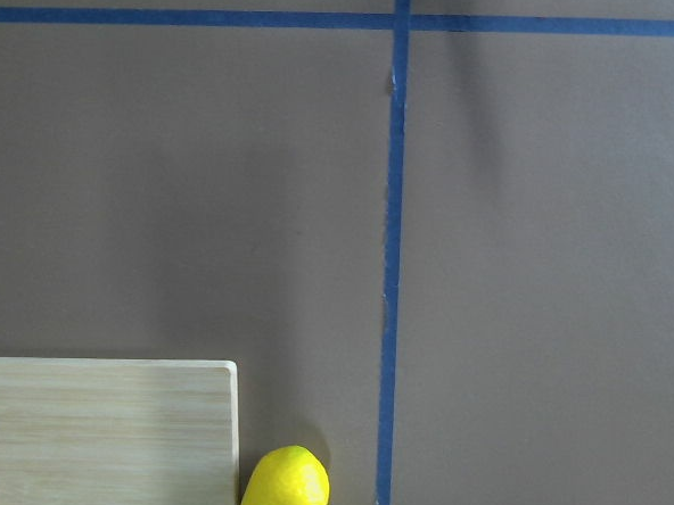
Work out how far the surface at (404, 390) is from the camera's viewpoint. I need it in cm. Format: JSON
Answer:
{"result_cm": 35.4}
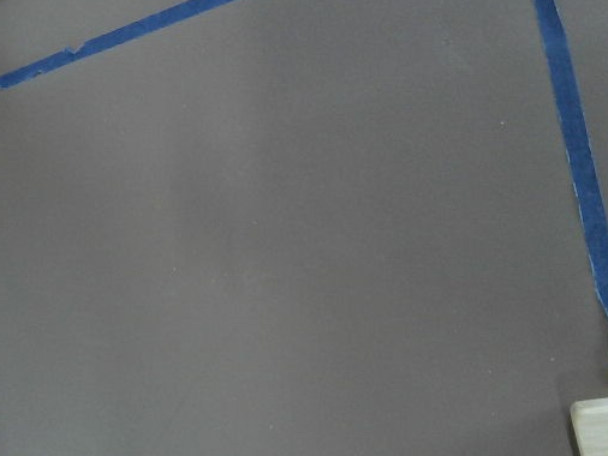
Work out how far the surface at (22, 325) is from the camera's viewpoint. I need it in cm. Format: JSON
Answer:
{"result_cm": 36.5}
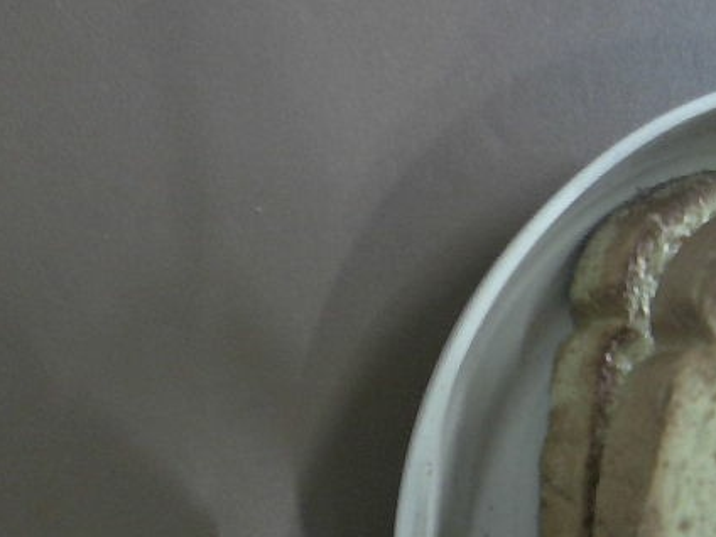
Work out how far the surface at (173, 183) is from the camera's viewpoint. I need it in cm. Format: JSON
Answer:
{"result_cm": 15.6}
